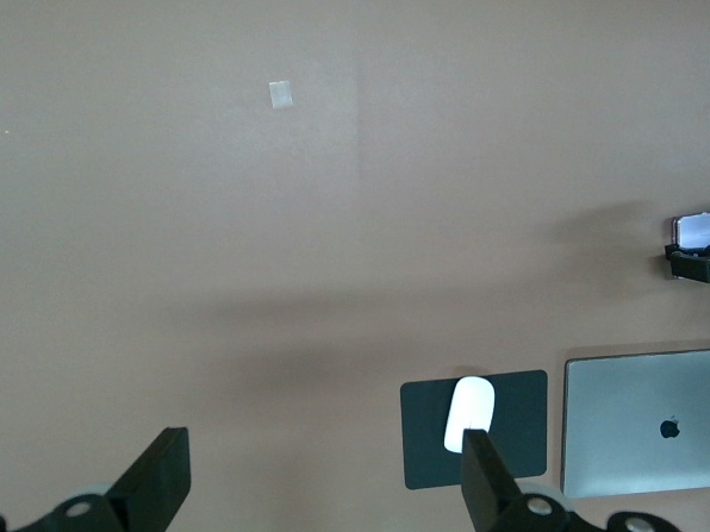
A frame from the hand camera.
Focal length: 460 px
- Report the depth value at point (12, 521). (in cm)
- 62.4 cm
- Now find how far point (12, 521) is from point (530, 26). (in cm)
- 93.9 cm
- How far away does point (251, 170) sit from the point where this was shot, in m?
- 0.571 m
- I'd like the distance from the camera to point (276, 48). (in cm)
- 54.8 cm
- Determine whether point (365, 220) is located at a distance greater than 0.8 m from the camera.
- No
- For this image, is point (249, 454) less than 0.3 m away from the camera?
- No
